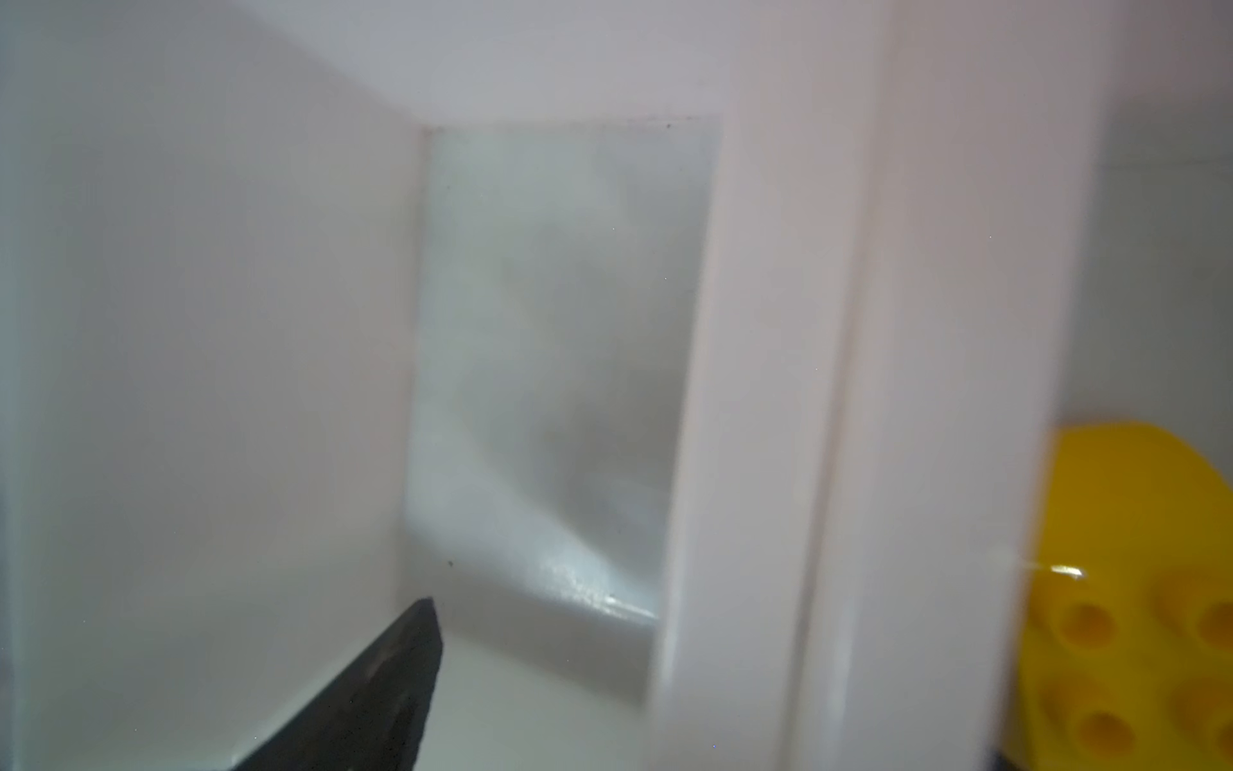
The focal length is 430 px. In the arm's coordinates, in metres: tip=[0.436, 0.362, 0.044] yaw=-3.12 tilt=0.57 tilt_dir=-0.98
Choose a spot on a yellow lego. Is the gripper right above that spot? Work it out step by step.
Yellow lego: pixel (1128, 624)
Where the gripper would land: (644, 574)
Gap right in the picture ≈ 0.097 m
Gap up in the picture ≈ 0.005 m (measured in the arm's xy plane; from this camera angle, the point appears below the landing spot)
Picture right, in the arm's axes = (cos(yaw), sin(yaw)) = (cos(-3.12), sin(-3.12)) = (-1.000, -0.022)
Picture up, in the arm's axes = (-sin(yaw), cos(yaw)) = (0.022, -1.000)
Move = gap right × picture right + gap up × picture up = 0.097 × (-1.000, -0.022) + 0.005 × (0.022, -1.000) = (-0.097, -0.007) m
Target = tip + move = (0.436, 0.362) + (-0.097, -0.007) = (0.339, 0.355) m
Distance to move = √((-0.097)² + (-0.007)²) = 0.097 m
Lined up (within 0.02 m)? 0.097 ≥ 0.02, so no
